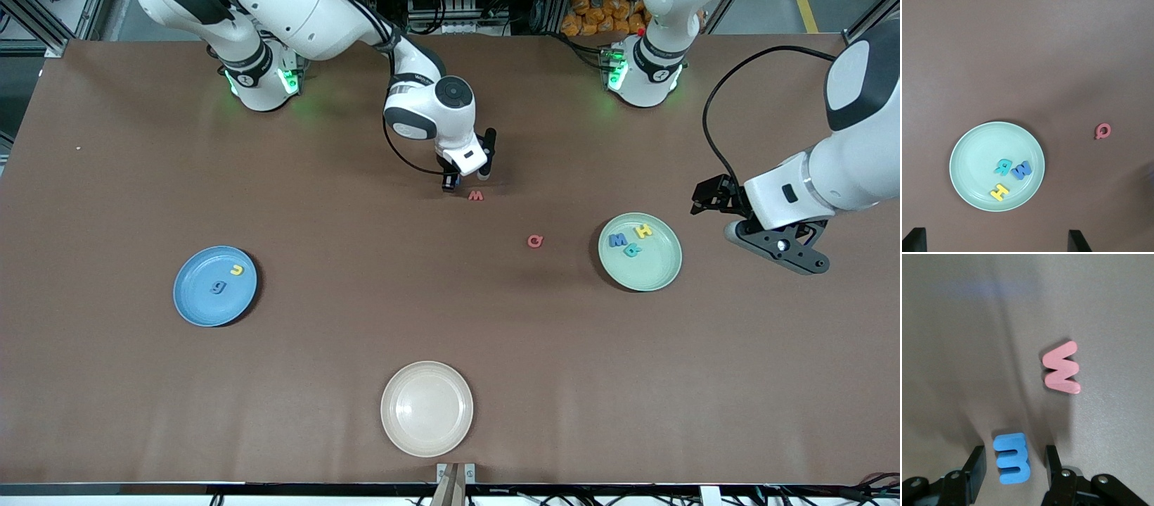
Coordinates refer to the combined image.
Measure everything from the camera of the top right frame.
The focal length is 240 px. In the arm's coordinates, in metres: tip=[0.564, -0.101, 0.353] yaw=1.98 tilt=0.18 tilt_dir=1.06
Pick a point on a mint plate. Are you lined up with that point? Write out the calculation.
Mint plate: at (973, 167)
Where the gripper would land: (988, 142)
Gap right in the image: about -0.034 m
Gap up in the image: about -0.056 m
Image right, in the arm's axes = (cos(yaw), sin(yaw)) = (cos(1.98), sin(1.98)) = (-0.398, 0.917)
Image up, in the arm's axes = (-sin(yaw), cos(yaw)) = (-0.917, -0.398)
Move = gap right * image right + gap up * image up = -0.034 * (-0.398, 0.917) + (-0.056) * (-0.917, -0.398) = (0.065, -0.009) m
Target = tip + move = (0.564, -0.101) + (0.065, -0.009) = (0.629, -0.110) m
Length of the move = sqrt(0.065^2 + (-0.009)^2) = 0.066 m
Lined up (within 0.02 m)? 0.066 >= 0.02, so no
